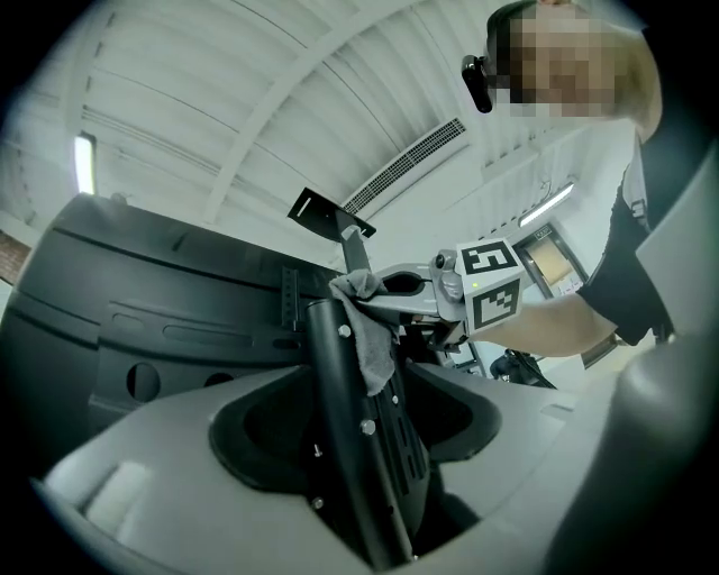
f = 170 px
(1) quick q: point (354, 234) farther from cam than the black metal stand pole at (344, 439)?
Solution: Yes
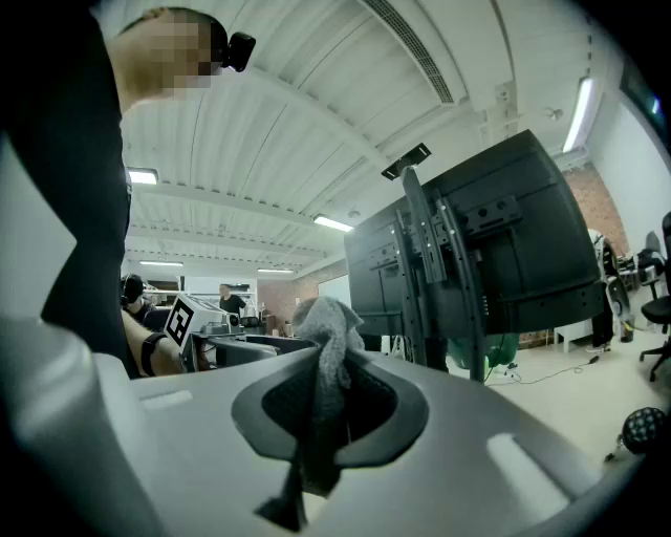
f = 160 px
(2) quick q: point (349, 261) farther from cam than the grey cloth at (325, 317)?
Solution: Yes
